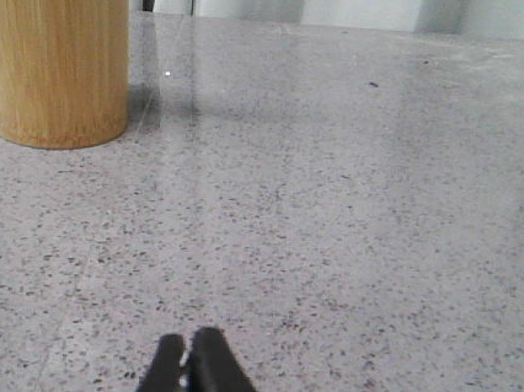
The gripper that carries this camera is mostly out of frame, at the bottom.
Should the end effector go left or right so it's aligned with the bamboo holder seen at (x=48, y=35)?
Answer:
left
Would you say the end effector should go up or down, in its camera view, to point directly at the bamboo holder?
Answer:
up
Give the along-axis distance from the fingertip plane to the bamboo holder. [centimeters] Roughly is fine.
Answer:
22
